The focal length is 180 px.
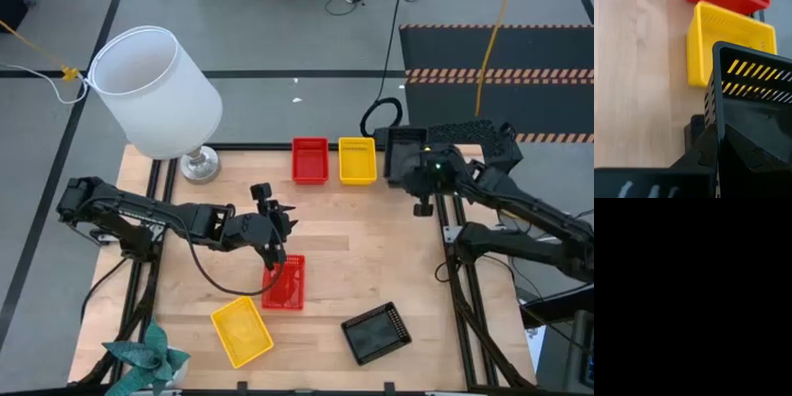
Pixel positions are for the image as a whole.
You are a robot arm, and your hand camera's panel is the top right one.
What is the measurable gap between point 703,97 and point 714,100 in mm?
186

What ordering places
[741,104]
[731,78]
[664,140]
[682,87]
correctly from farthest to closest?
[682,87] → [664,140] → [741,104] → [731,78]

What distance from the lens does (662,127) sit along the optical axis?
25.3 centimetres

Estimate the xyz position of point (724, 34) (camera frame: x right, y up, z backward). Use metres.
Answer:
(0.054, 0.109, -0.305)

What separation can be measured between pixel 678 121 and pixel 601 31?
0.16 m

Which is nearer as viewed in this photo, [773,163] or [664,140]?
[773,163]

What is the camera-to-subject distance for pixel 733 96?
164 mm

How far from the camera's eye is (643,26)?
0.26m

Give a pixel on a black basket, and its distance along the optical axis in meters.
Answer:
(788, 105), 0.181 meters

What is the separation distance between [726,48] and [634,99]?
0.526 ft

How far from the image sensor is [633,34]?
0.827ft

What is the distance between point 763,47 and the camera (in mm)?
308

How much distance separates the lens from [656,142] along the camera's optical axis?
24.6 centimetres

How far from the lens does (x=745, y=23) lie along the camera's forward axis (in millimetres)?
282

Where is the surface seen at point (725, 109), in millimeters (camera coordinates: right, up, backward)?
(29, -10, -159)

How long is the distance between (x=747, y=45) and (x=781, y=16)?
6.815ft

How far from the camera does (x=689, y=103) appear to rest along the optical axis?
278mm
